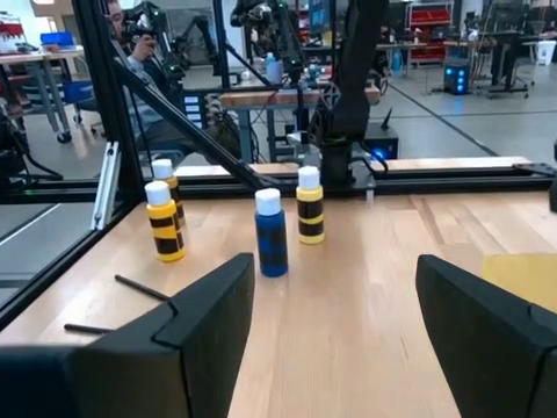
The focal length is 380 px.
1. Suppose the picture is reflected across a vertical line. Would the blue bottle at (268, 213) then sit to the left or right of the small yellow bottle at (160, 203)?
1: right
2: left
2
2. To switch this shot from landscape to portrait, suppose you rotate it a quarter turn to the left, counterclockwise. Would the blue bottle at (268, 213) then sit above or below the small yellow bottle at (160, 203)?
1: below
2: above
2
